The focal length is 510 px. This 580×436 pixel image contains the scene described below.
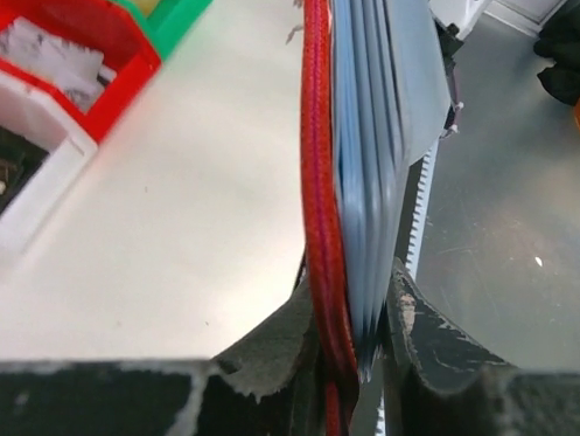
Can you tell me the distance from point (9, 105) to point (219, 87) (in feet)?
0.687

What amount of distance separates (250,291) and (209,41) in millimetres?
307

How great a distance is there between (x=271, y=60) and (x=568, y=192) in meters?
0.459

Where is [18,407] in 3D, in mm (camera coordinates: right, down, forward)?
(-18, 12, 36)

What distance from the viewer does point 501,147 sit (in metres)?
0.681

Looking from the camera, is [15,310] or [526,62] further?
[526,62]

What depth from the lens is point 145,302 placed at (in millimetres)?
489

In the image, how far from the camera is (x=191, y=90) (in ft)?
1.924

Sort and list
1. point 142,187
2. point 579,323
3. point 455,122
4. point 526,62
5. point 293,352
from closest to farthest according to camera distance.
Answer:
point 293,352 < point 142,187 < point 579,323 < point 455,122 < point 526,62

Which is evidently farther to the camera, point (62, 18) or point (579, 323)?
point (579, 323)

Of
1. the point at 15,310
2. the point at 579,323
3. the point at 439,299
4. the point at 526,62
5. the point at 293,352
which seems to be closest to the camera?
the point at 293,352

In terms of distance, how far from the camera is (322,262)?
8.8 centimetres

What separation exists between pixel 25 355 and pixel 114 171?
18.2 cm

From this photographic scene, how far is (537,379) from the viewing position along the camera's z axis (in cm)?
3.2

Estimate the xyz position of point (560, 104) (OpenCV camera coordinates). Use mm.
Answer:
(435, -183, 752)

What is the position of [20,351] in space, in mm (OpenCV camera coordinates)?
(-217, 108, 451)

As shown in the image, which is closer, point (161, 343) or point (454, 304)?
point (161, 343)

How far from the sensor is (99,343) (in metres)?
0.468

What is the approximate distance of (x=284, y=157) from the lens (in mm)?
584

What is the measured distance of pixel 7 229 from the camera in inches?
17.50

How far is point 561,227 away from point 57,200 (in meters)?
0.609

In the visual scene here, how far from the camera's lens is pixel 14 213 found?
17.73 inches

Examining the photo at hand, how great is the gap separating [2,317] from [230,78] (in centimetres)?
33.1
